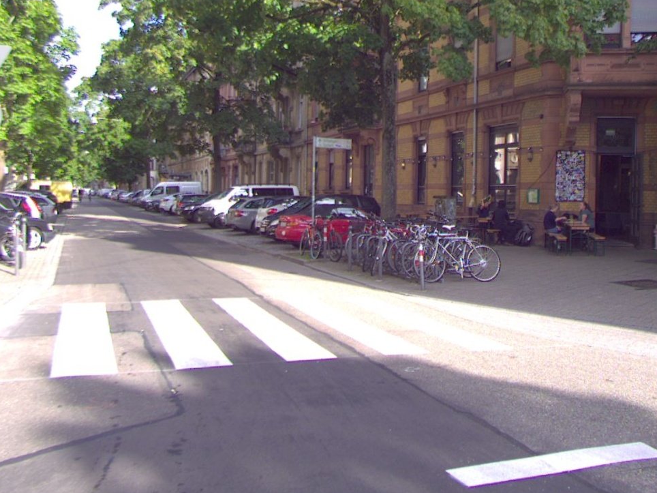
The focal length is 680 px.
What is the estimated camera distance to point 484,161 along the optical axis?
22275mm

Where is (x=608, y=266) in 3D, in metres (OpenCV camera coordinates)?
(6.03, 0.41, 14.26)

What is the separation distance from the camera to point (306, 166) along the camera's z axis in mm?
39832

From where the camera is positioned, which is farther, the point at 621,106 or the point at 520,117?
the point at 520,117

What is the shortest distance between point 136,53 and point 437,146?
60.5 feet

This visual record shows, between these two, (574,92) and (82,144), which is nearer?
(574,92)

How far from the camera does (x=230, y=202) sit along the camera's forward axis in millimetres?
31050

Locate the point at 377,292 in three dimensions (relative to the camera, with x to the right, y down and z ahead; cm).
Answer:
(82, 72, 1123)

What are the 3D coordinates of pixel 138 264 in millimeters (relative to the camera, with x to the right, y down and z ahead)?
(-4034, 343, 14702)

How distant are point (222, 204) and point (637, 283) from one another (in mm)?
21954

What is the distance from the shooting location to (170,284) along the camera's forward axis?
1120 centimetres

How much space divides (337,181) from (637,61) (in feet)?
64.5

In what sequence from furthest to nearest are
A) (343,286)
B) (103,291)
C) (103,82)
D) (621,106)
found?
(103,82)
(621,106)
(343,286)
(103,291)

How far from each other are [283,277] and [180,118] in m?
25.9

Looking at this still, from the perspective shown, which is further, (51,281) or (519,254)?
(519,254)

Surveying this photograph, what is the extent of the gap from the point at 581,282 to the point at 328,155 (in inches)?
1015

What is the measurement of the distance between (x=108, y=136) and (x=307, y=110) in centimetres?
3596

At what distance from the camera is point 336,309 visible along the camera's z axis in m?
9.23

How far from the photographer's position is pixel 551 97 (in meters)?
19.0

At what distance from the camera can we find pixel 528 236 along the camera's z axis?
64.0ft

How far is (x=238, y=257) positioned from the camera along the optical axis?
16854 mm

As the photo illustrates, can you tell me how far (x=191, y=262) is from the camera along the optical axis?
14978mm

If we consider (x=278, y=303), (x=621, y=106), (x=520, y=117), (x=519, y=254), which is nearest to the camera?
(x=278, y=303)
